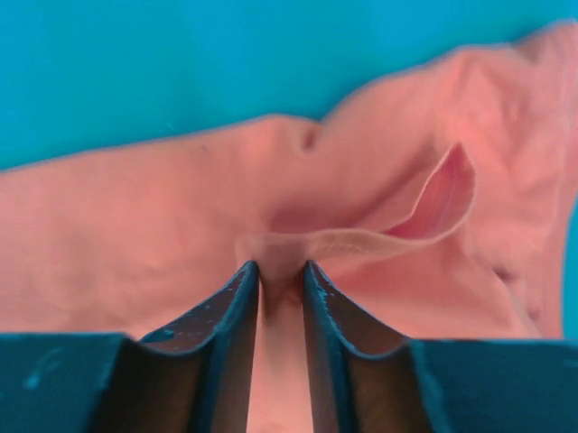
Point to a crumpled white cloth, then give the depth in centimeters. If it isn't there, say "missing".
missing

Locate any cloth and estimate the distance from the camera (centimeters). If it isn't there, say "missing".
(135, 234), 18.2cm

Using depth, how far is point (372, 253) from point (384, 113)?
7.1cm

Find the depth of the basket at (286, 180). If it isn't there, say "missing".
missing

